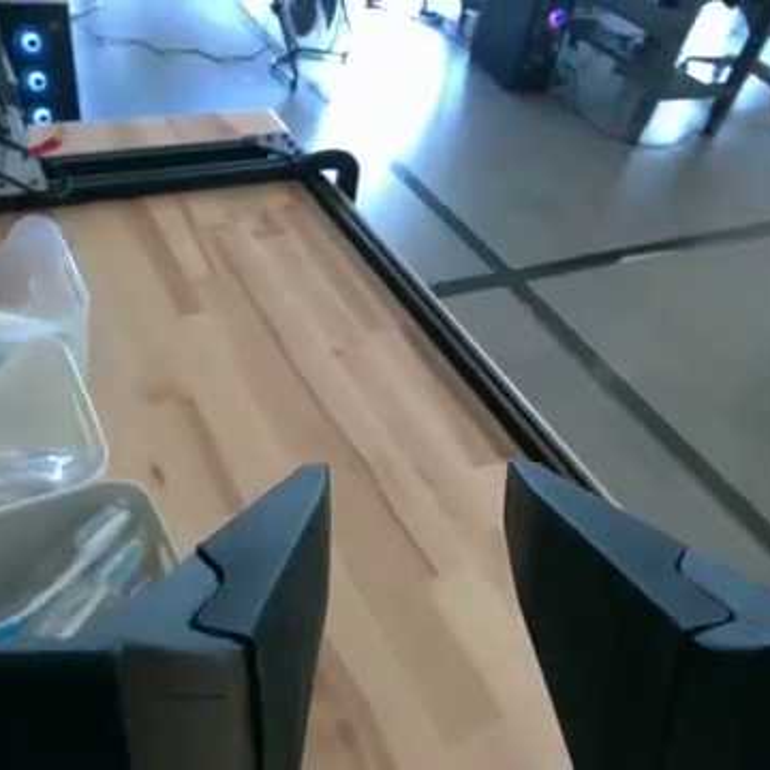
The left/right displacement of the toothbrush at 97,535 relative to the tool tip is 15.7 cm to the left.
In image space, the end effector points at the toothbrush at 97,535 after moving down.
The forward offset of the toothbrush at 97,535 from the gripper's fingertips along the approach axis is 22.7 cm.
